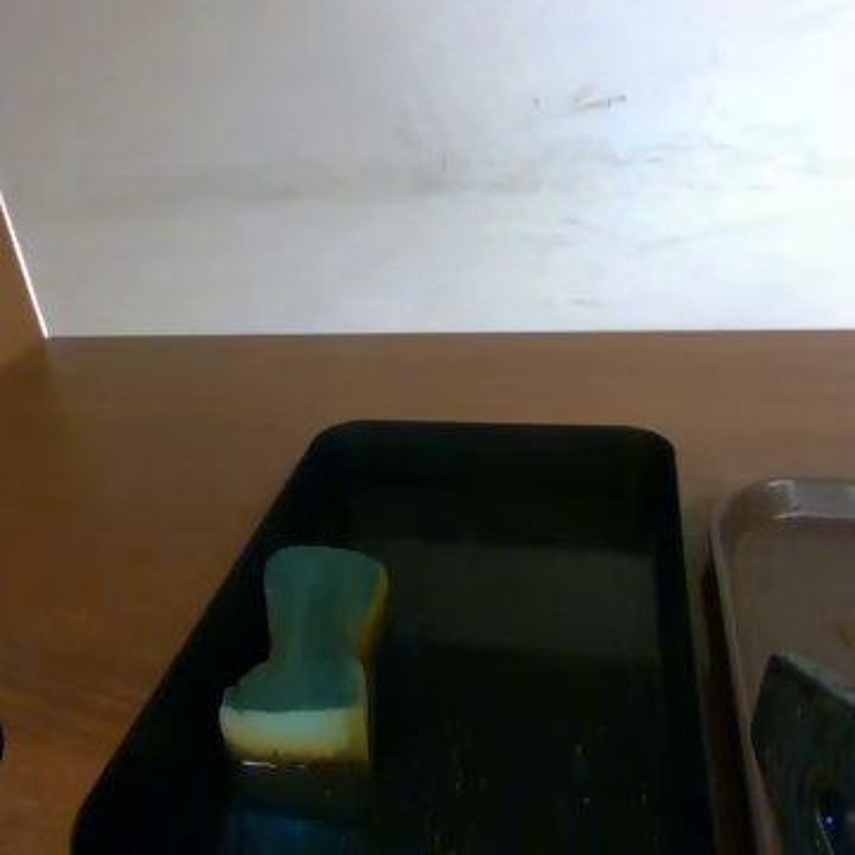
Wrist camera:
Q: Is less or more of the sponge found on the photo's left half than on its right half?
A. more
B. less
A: A.
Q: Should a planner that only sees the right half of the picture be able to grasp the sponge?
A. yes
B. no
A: B.
